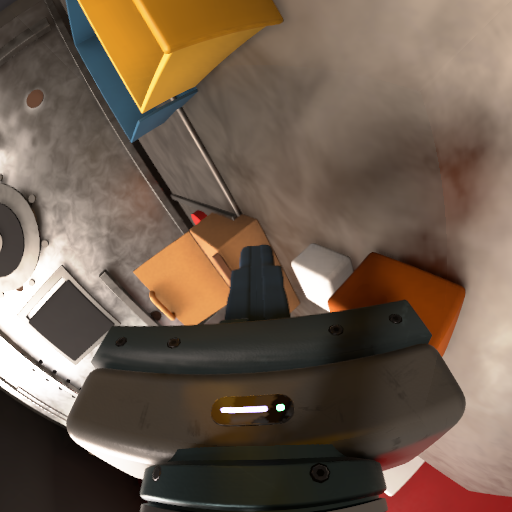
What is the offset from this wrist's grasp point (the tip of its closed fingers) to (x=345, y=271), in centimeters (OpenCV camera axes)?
(6.6, 1.0, 1.0)

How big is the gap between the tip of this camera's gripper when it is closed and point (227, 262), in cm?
11.3

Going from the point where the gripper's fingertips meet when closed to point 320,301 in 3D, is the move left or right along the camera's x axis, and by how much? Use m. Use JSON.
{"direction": "right", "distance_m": 0.054}

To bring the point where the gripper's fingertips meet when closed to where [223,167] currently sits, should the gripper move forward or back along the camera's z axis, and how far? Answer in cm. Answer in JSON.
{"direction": "forward", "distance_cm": 8.9}

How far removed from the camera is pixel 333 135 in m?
0.11

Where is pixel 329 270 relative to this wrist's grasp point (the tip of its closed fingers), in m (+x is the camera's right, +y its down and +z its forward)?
(0.053, 0.009, 0.009)

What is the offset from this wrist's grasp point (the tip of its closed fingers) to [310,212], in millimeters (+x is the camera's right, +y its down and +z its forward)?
(41, -35, 18)

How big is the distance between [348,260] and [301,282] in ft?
0.16

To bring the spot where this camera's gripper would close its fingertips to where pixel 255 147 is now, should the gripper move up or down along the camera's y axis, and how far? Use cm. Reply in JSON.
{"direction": "up", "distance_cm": 8.7}

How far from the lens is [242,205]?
11.28 inches

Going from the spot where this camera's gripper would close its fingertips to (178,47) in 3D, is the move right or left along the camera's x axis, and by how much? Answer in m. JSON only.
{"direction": "left", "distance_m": 0.029}

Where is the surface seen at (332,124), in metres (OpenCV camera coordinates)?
(0.039, -0.067, 0.107)

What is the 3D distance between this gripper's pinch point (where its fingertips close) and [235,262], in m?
0.12

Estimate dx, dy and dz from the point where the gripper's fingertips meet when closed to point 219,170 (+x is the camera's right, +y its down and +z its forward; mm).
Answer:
(-43, -101, 104)

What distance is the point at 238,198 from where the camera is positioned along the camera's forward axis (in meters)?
0.28

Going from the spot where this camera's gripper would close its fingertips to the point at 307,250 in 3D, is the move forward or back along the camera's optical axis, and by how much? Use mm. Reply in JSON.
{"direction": "forward", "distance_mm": 37}

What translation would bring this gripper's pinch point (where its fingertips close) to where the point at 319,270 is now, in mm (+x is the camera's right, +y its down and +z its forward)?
(46, 9, 14)

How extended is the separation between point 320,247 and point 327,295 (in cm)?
4.1

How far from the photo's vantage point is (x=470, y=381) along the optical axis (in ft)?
0.41
